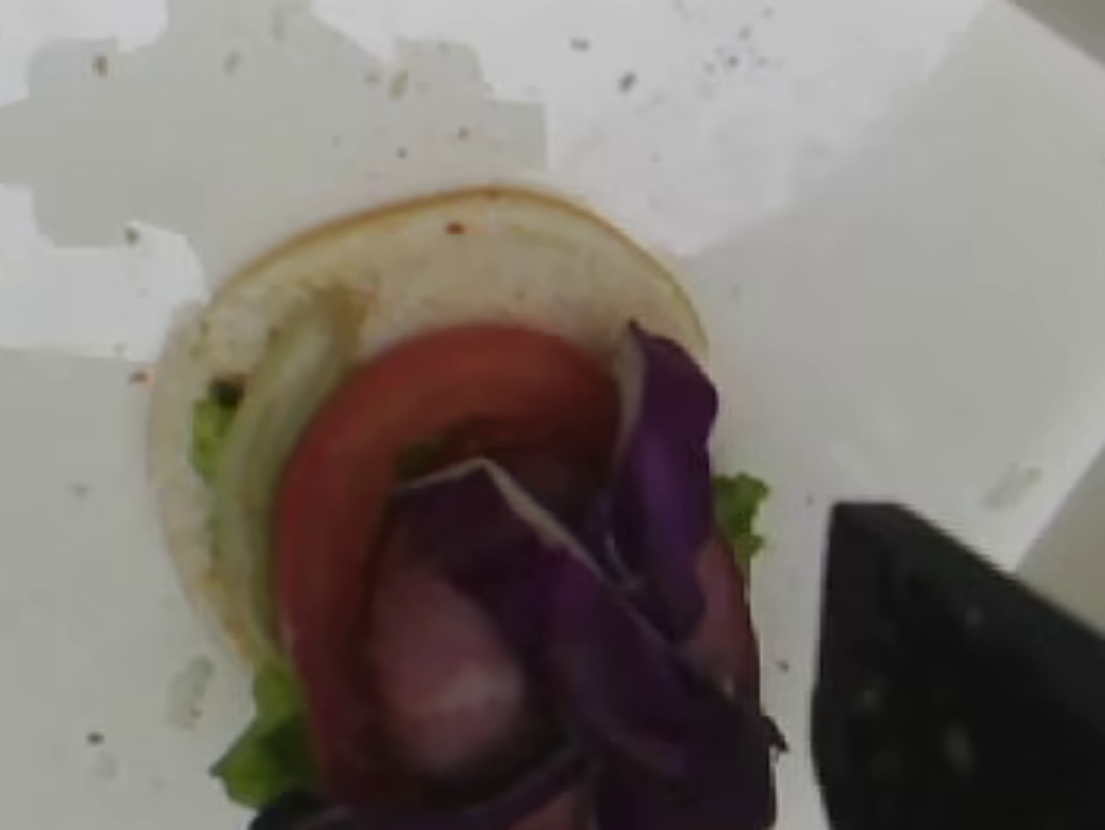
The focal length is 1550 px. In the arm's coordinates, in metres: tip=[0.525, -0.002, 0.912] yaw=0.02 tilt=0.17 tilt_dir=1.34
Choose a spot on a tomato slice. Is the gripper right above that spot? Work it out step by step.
Tomato slice: pixel (425, 429)
Going straight down, the gripper lands at: (329, 307)
Offset right in the image ~ 0.013 m
Offset up in the image ~ -0.015 m
Image right, in the arm's axes = (cos(yaw), sin(yaw)) = (cos(0.02), sin(0.02)) = (1.000, 0.020)
Image up, in the arm's axes = (-sin(yaw), cos(yaw)) = (-0.020, 1.000)
Move = offset right * image right + offset up * image up = 0.013 * (1.000, 0.020) + (-0.015) * (-0.020, 1.000) = (0.013, -0.015) m
New position = tip + move = (0.525, -0.002) + (0.013, -0.015) = (0.538, -0.017) m
Distance to move = sqrt(0.013**2 + (-0.015)**2) = 0.01985 m
Lined up (within 0.02 m)? 0.01985 < 0.02, so yes
